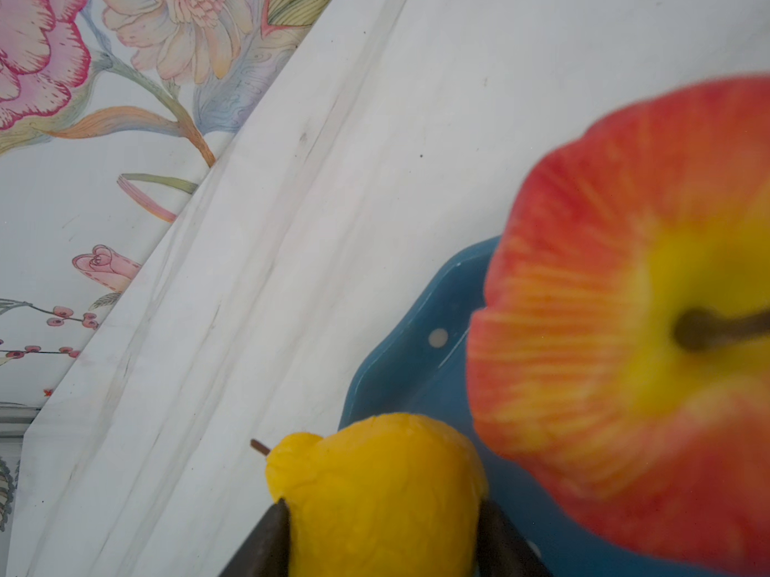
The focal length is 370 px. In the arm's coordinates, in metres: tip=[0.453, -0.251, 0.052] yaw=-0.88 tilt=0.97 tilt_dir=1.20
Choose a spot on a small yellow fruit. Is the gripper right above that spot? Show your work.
Small yellow fruit: pixel (385, 490)
Spot straight below the gripper: (385, 525)
Gap right in the image ≈ 0.013 m
Gap up in the image ≈ 0.009 m
Image right, in the arm's axes = (cos(yaw), sin(yaw)) = (cos(-0.88), sin(-0.88)) = (0.637, -0.771)
Image up, in the arm's axes = (-sin(yaw), cos(yaw)) = (0.771, 0.637)
Move = gap right × image right + gap up × image up = 0.013 × (0.637, -0.771) + 0.009 × (0.771, 0.637) = (0.015, -0.004) m
Target = tip + move = (0.453, -0.251) + (0.015, -0.004) = (0.468, -0.255) m
Distance to move = √(0.015² + (-0.004)²) = 0.016 m
Lined up (within 0.02 m)? 0.016 < 0.02, so yes
